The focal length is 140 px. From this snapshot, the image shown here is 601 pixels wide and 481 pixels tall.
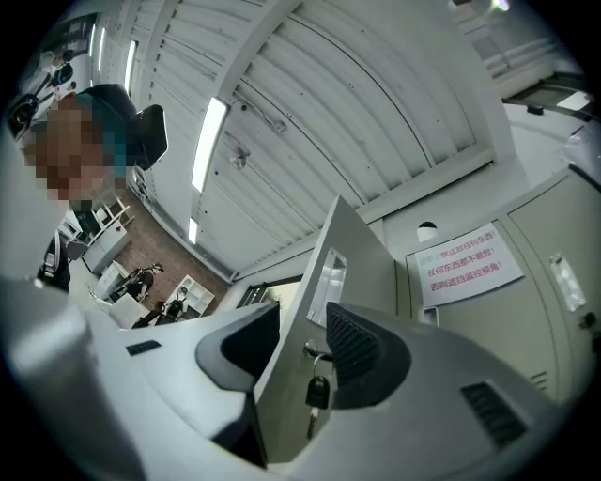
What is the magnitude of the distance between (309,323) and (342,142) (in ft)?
4.528

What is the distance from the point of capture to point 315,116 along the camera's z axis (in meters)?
1.025

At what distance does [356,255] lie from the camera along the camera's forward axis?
238 mm

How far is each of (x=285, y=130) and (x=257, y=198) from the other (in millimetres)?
998

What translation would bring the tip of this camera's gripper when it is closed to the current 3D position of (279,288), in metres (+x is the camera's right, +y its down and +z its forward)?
(-0.459, 0.990, 2.519)

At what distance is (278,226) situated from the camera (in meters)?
2.164

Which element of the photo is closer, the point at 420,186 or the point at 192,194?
the point at 420,186

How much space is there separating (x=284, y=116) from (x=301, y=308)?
1.520 m

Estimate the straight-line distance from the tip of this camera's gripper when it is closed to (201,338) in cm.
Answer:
7.2

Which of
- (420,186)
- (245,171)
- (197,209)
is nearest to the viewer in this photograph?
(420,186)

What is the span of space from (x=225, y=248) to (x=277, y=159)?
2944 mm

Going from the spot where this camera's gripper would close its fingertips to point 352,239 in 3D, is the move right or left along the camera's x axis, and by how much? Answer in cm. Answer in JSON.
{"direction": "right", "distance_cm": 9.4}

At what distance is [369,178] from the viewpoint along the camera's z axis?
1242 millimetres

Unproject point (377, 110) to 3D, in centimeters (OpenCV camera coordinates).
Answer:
(58.0, -98.4, 83.0)

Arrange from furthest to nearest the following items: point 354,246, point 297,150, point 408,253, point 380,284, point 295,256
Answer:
point 295,256 → point 297,150 → point 408,253 → point 380,284 → point 354,246

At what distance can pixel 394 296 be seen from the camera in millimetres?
290

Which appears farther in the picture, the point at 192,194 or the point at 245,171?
the point at 192,194

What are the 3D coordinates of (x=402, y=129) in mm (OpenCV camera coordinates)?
(798, -855, 849)

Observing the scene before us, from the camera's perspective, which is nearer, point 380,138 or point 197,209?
point 380,138

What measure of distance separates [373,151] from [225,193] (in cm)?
209.1

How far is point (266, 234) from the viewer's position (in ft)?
7.876

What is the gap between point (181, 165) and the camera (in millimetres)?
1951

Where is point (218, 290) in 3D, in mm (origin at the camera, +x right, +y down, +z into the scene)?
(-2742, 1798, 4006)

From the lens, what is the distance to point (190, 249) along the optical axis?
377.5 centimetres

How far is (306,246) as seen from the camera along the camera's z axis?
75.88 inches

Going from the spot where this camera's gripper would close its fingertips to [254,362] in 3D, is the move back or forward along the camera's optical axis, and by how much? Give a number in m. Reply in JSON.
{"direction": "back", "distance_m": 0.041}

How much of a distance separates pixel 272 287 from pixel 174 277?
322.6 centimetres
